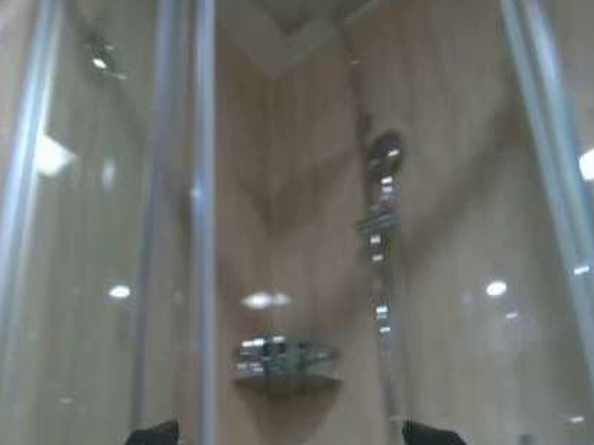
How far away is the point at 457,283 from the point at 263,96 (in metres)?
0.927

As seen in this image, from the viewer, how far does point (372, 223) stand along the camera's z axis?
1440 millimetres

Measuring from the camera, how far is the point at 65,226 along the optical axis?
917 millimetres

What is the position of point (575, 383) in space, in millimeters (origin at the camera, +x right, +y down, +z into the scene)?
(597, 261, 1029)

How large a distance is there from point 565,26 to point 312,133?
0.759 meters

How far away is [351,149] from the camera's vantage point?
156.9 centimetres

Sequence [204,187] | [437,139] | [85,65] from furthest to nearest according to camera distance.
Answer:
[437,139]
[85,65]
[204,187]

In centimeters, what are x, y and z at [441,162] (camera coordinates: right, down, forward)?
(40.4, -12.3, 137.7)

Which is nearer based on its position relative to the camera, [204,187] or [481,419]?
[204,187]

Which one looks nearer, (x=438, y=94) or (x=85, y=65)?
(x=85, y=65)

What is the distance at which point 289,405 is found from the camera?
1.386 m

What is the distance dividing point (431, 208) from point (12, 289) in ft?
3.406

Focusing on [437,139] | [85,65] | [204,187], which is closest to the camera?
[204,187]

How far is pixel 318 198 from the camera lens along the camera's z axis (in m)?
1.582

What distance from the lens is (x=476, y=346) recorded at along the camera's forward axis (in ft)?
3.823

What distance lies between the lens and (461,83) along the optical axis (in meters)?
1.424

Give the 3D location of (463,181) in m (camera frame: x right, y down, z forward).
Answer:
(0.447, -0.081, 1.323)

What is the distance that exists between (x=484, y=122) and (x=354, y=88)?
0.455 metres

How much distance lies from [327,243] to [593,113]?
728 mm

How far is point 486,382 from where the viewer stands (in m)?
1.124

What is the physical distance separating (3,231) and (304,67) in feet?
4.015

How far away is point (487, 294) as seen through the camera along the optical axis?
1.191 metres
